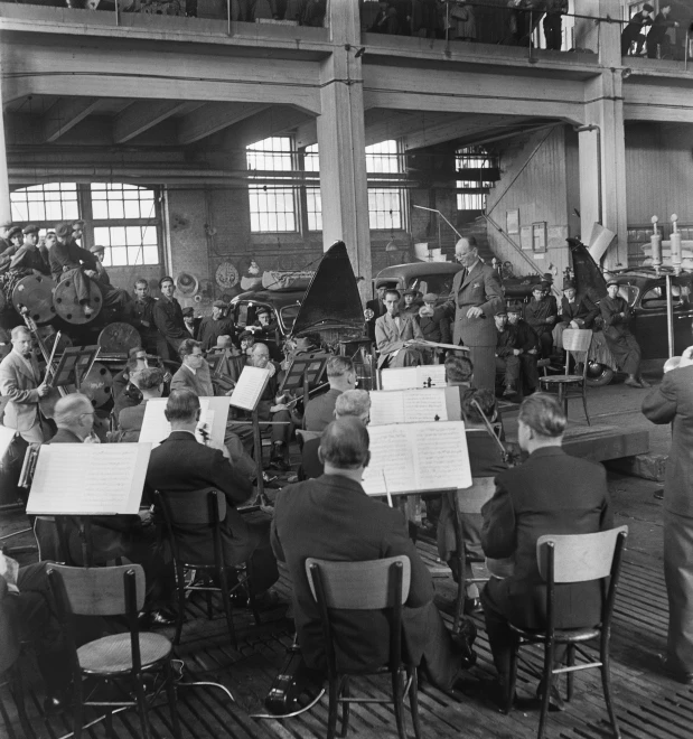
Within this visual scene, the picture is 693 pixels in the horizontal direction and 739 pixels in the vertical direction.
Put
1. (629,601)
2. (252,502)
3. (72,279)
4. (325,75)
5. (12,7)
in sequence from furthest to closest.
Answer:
(325,75) > (12,7) > (72,279) > (252,502) > (629,601)

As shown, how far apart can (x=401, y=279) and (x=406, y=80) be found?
3689 millimetres

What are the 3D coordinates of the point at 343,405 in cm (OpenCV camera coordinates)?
(-2, 20, 489)

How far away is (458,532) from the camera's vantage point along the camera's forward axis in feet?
15.3

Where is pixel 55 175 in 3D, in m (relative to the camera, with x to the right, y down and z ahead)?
(-6.43, -4.29, 19.22)

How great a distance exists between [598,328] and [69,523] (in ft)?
35.7

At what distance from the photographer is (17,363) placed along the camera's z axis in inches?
316

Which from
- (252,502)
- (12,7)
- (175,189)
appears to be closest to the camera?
(252,502)

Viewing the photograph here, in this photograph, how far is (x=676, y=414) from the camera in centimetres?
411

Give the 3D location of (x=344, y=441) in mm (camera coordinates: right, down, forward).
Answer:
(-9, 281, 3389)

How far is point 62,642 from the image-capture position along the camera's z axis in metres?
4.14

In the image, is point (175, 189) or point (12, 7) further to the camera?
point (175, 189)

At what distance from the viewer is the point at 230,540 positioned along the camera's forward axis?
473cm

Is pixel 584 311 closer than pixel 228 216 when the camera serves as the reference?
Yes

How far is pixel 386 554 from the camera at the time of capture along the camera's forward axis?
3293 millimetres

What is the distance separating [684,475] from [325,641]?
188cm

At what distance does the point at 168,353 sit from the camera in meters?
11.5

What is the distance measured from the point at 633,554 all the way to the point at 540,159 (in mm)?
17844

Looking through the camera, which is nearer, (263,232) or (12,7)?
(12,7)

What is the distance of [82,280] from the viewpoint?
10133 mm

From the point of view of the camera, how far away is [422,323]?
42.9 ft

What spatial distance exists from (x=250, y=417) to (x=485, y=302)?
2.95 m

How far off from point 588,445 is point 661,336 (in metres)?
6.98
